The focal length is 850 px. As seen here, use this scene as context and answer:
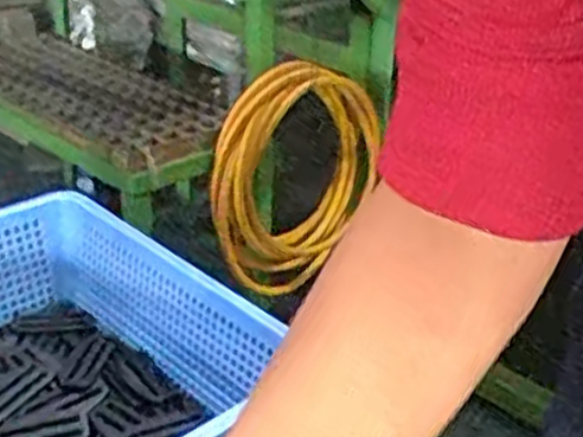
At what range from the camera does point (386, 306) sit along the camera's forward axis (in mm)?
341

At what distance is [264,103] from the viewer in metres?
1.393

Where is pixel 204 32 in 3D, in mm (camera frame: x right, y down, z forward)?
(-231, -494, 2256)

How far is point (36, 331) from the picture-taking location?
0.664 metres

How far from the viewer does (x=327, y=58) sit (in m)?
1.535

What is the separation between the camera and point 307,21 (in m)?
1.469

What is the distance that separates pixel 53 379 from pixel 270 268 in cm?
96.7

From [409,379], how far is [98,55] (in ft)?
6.903

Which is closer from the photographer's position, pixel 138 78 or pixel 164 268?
pixel 164 268

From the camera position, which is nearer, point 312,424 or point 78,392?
point 312,424

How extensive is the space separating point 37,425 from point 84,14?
76.24 inches

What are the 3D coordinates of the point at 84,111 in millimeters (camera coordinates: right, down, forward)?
(-518, -268, 2147)

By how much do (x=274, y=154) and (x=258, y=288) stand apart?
246 millimetres

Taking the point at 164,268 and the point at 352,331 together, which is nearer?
the point at 352,331

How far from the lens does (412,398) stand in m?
0.340

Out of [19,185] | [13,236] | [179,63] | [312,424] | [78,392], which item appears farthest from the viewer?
[179,63]

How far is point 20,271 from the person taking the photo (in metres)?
0.676

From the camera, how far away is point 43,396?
597mm

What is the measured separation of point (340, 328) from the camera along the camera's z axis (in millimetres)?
340

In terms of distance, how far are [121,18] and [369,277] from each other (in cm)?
222.1

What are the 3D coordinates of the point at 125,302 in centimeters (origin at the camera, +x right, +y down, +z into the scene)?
(-13.3, 6.7, 68.5)

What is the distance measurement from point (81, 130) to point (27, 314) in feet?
4.840

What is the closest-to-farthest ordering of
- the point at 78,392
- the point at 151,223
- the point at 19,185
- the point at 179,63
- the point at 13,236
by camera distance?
the point at 78,392 → the point at 13,236 → the point at 151,223 → the point at 19,185 → the point at 179,63
